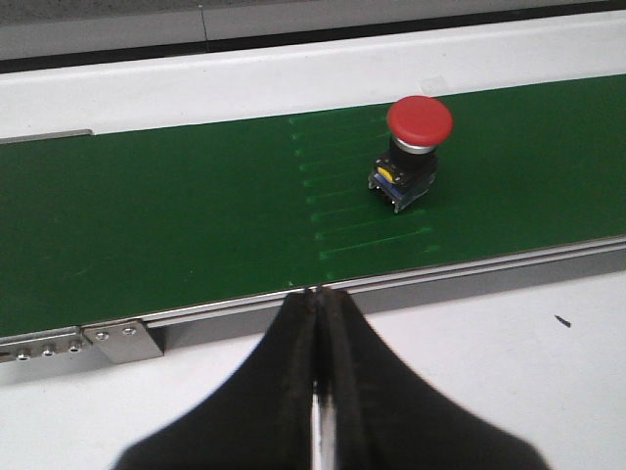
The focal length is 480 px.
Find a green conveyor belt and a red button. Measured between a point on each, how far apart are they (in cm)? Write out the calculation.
Green conveyor belt: pixel (127, 224), depth ≈ 32.0 cm
Red button: pixel (421, 121), depth ≈ 27.9 cm
Gap across the image ≈ 19.6 cm
Depth gap = 32.0 − 27.9 = 4.1 cm
Straight-line distance = √(gap across the image² + depth gap²) = √(19.6² + 4.1²) = 20.0 cm
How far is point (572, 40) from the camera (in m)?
0.550
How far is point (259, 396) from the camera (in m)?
0.071
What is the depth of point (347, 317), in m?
0.098
